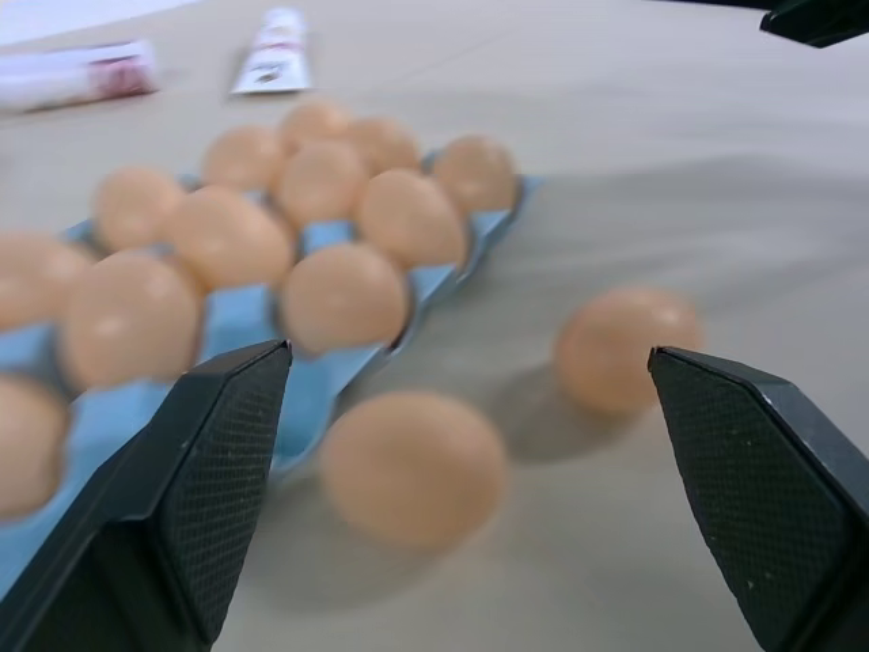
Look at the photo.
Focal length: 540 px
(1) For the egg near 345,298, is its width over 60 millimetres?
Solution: no
